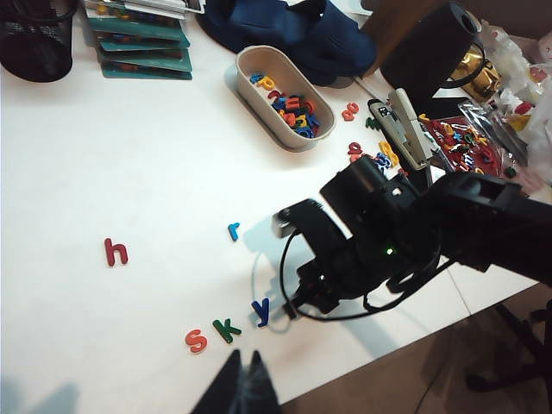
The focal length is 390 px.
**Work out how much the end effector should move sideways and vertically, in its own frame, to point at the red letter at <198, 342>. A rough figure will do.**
Left: 9 centimetres; down: 26 centimetres

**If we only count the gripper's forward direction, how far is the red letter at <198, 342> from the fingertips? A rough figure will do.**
25 centimetres

